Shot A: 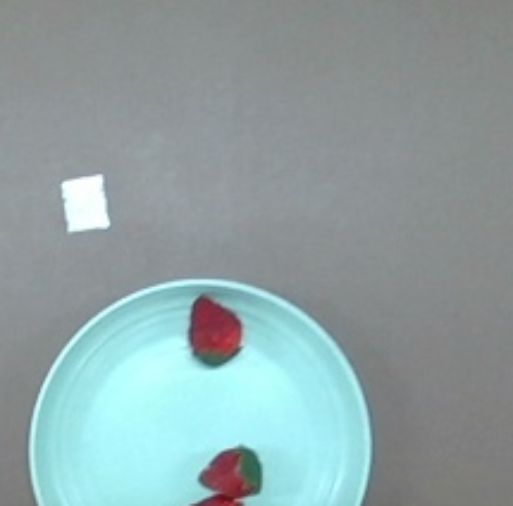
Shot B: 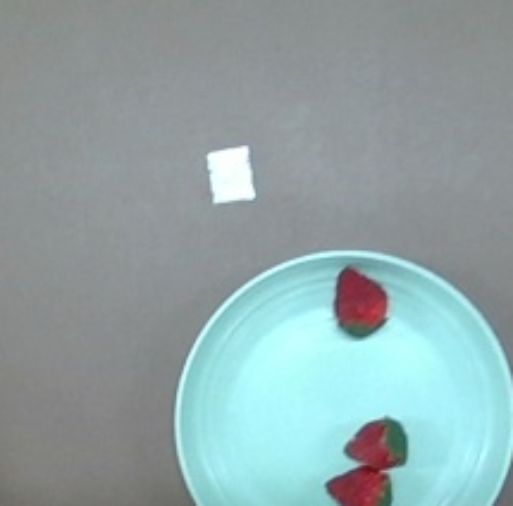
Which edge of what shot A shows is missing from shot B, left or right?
Right

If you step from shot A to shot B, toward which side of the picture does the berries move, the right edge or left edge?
Right edge

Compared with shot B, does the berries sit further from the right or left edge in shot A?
Right

